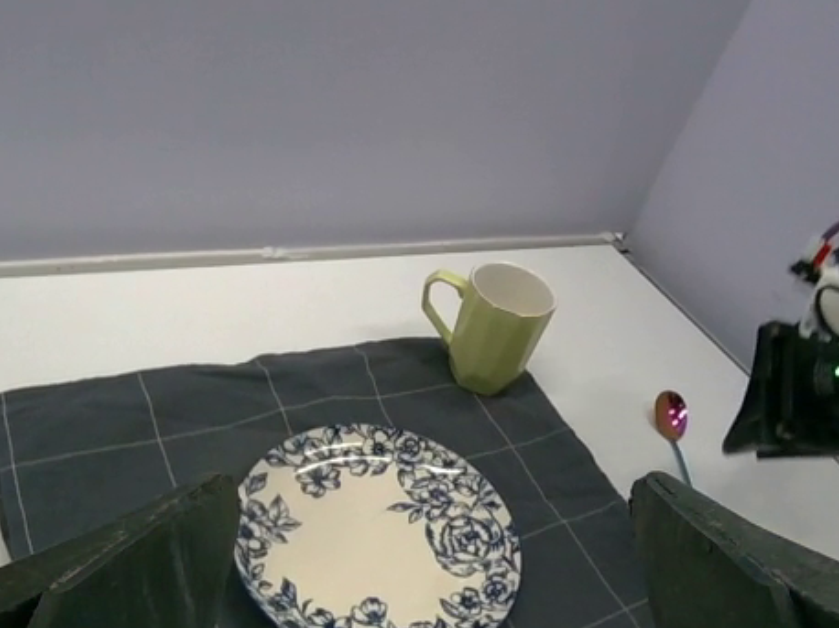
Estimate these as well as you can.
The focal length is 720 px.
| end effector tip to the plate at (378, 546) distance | 0.397 m. |
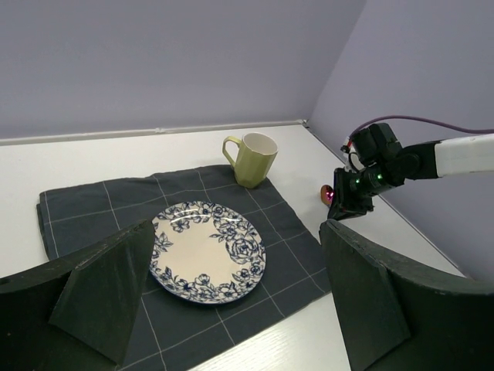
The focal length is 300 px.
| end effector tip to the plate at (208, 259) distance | 0.394 m. |
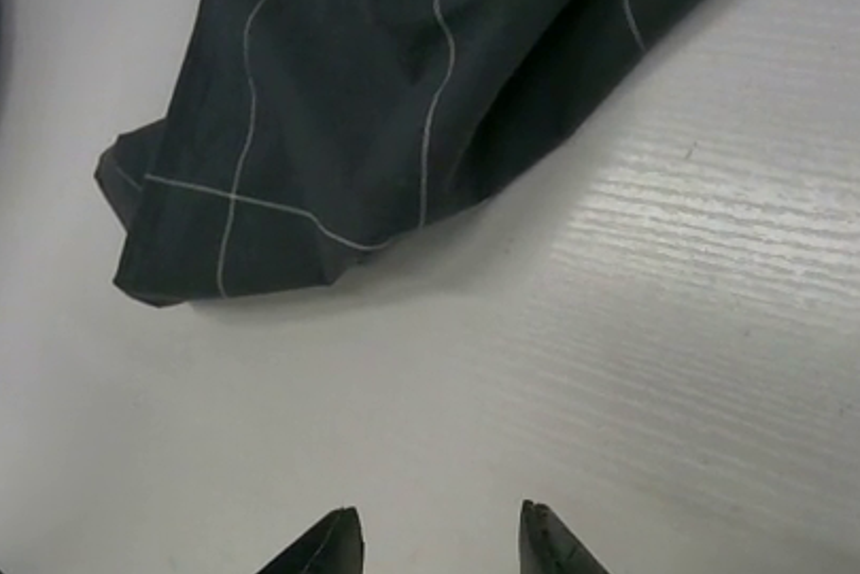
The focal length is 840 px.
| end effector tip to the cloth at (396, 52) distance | 0.154 m. |
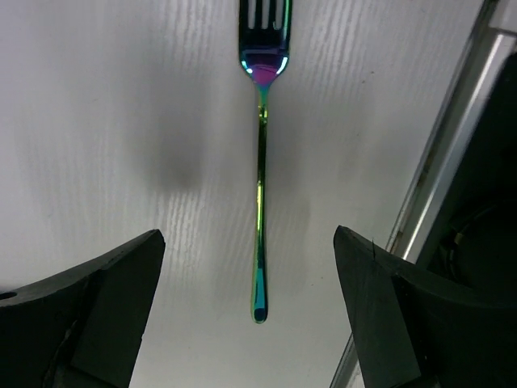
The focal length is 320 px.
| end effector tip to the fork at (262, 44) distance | 0.087 m. |
